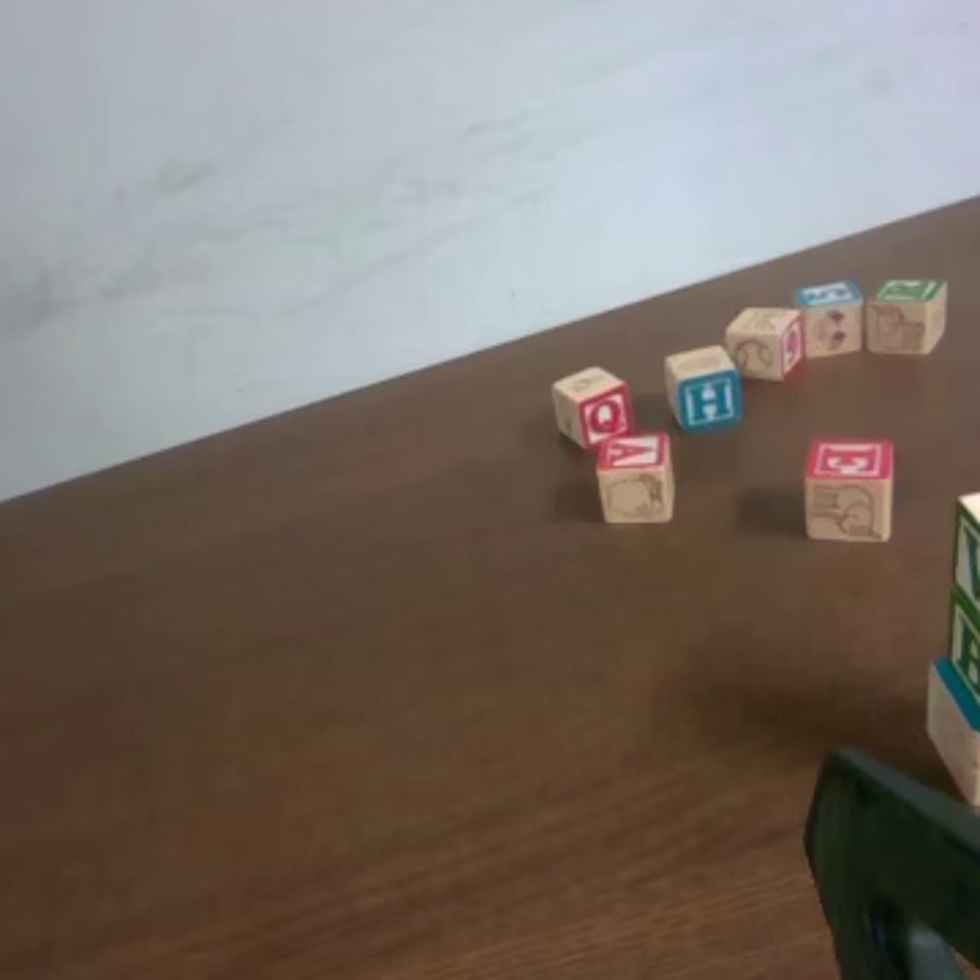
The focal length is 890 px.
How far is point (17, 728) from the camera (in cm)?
40.7
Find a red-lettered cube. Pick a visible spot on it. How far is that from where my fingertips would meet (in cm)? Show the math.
Where the fingertips would meet: at (375, 805), depth: about 9.5 cm
Red-lettered cube: at (589, 396), depth: about 46.2 cm
Forward = object depth - fingertip depth = 46.2 - 9.5 = 36.7 cm
Right of the fingertips: about 10.8 cm
Down from the fingertips: about -8.4 cm
Total distance = sqrt(forward^2 + right^2 + down^2) = sqrt(36.7^2 + 10.8^2 + (-8.4)^2) = 39.2 cm
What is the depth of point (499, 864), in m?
0.281
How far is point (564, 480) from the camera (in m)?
0.458
